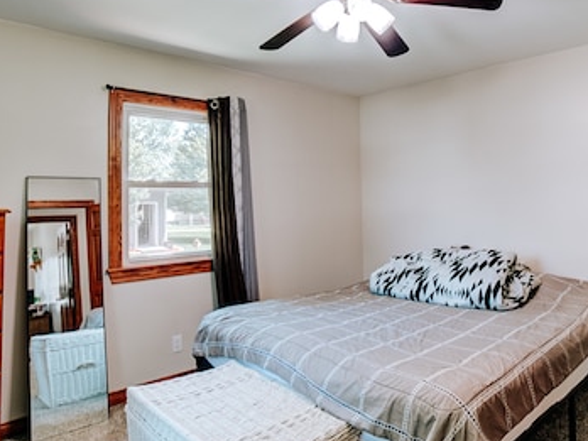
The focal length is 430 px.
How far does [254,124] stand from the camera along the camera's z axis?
147 inches

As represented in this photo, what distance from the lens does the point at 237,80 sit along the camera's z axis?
11.9 feet

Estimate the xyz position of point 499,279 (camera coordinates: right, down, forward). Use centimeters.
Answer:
(128, 37, 252)

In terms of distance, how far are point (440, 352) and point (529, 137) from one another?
2117mm

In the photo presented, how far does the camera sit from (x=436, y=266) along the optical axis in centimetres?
295

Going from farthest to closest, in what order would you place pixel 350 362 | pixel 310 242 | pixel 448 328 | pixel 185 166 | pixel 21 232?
pixel 310 242, pixel 185 166, pixel 21 232, pixel 448 328, pixel 350 362

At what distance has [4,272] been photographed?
9.08 feet

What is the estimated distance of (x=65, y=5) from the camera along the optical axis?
99.1 inches

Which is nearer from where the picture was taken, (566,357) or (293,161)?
(566,357)

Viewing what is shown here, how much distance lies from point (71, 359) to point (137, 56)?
201cm

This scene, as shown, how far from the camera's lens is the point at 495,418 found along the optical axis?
141 centimetres

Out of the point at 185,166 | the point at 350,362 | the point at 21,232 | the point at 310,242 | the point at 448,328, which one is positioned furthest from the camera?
the point at 310,242

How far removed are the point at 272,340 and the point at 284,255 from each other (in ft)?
5.99

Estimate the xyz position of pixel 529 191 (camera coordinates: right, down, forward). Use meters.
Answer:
(1.85, -0.22, 3.08)

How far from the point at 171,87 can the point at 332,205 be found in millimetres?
1800

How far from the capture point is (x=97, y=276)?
3067mm

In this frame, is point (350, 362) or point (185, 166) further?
point (185, 166)

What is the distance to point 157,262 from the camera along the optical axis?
132 inches

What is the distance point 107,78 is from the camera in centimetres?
311

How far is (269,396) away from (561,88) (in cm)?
285

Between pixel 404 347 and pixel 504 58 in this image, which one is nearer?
pixel 404 347

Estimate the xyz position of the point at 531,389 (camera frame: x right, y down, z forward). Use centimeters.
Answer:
(92, 64, 158)

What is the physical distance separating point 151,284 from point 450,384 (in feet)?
7.80
